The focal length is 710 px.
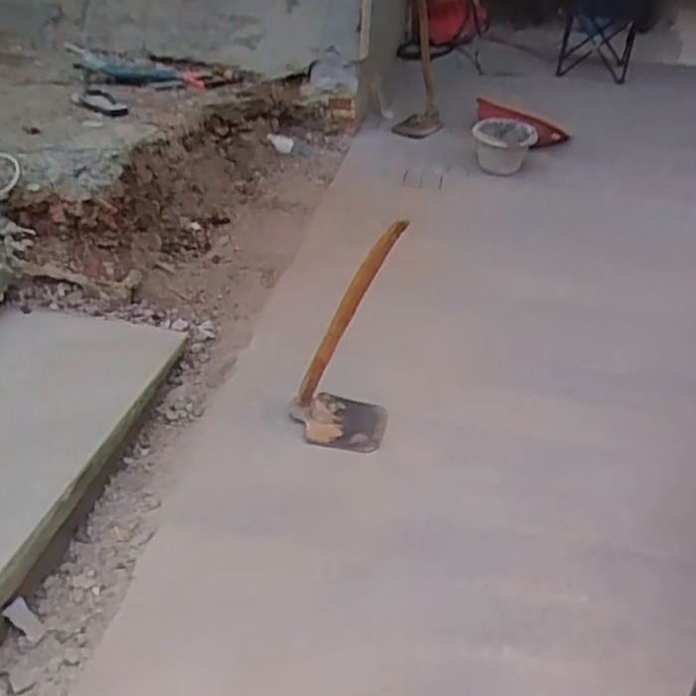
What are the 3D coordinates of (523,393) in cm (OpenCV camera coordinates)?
(50.8, 13.1, 204.2)

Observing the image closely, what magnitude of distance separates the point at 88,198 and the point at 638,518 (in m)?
1.759

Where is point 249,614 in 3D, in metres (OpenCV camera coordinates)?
(-0.208, 0.560, 1.482)

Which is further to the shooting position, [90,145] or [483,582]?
[90,145]

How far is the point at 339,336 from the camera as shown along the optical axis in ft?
5.454

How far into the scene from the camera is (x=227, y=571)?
1.568 m

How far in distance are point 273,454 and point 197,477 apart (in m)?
0.200

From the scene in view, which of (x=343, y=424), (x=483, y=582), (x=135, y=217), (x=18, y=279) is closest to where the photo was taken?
(x=483, y=582)

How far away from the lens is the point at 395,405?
6.131 ft

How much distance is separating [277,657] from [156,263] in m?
1.407

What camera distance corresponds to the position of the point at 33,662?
4.459ft

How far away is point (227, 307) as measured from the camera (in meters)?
2.322

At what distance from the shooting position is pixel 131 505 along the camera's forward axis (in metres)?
1.658

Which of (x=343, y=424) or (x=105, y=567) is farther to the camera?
(x=343, y=424)

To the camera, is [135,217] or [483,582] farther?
[135,217]

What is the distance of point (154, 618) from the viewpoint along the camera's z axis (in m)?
1.430

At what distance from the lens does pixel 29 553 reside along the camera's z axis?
1.374m

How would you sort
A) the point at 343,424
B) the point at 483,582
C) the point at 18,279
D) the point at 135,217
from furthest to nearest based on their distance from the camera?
the point at 135,217
the point at 18,279
the point at 343,424
the point at 483,582

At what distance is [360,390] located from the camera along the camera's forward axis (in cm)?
188.9

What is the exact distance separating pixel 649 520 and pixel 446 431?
21.23 inches

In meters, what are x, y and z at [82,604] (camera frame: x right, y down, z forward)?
(-0.553, 0.532, 1.468)

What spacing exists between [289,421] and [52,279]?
0.870m

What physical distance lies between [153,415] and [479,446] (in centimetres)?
87.8
